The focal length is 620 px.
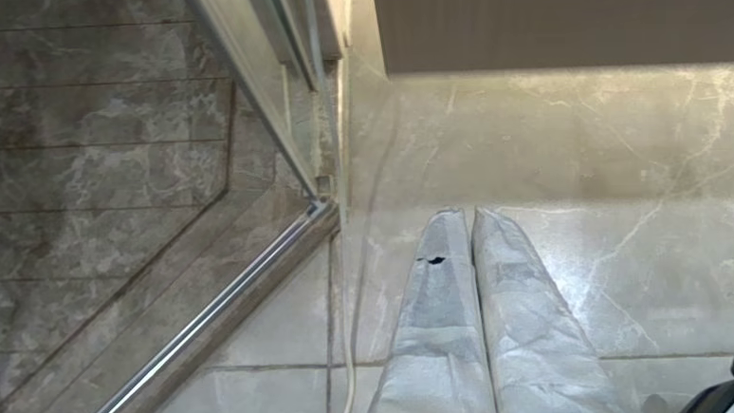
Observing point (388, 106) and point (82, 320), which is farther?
point (388, 106)

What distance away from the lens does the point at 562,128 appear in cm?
71.5

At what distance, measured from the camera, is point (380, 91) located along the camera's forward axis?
0.758 meters

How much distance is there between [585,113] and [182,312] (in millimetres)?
505

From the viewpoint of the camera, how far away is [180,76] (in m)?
0.774

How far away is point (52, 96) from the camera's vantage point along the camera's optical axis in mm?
778

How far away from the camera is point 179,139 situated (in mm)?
746

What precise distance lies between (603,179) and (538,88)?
0.134m

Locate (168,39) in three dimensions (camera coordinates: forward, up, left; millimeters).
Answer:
(792, 201, 239)

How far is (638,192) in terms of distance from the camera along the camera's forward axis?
2.242 ft

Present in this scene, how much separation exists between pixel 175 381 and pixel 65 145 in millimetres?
309

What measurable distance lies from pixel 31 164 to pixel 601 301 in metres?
0.664

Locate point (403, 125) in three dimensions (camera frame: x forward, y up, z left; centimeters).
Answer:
(73.9, 9.4, -4.5)

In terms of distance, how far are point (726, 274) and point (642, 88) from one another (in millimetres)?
236

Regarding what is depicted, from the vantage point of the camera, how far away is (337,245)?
0.706 meters

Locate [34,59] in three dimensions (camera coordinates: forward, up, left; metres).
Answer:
(0.798, 0.176, 0.400)

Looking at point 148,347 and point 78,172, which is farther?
point 78,172

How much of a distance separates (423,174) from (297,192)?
14.5 centimetres

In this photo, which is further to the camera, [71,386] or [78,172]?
[78,172]

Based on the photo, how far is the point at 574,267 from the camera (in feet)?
2.187

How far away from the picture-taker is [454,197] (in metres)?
0.706
